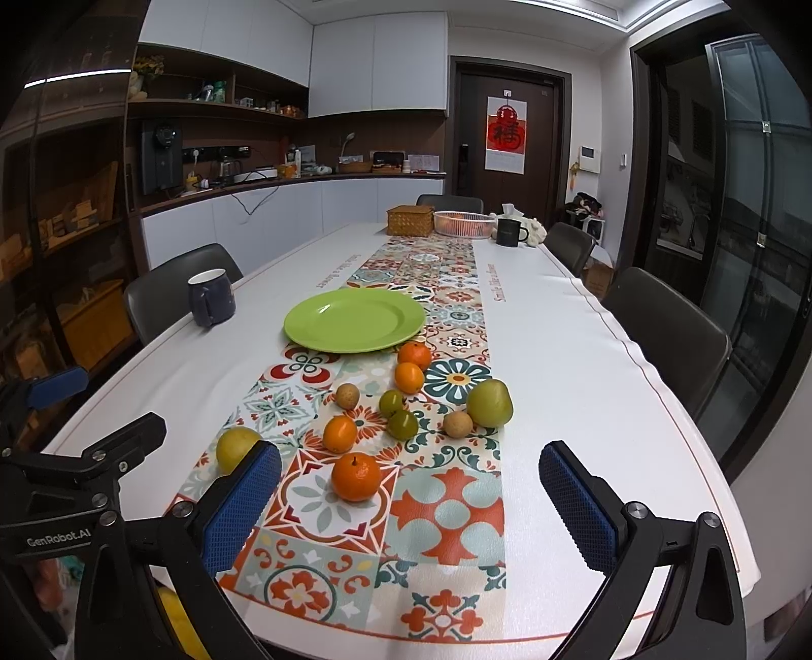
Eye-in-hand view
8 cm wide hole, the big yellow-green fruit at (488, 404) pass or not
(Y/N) Y
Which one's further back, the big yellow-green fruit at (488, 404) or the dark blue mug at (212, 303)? The dark blue mug is farther.
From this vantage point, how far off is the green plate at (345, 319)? Roughly 50.1 cm from the viewpoint.
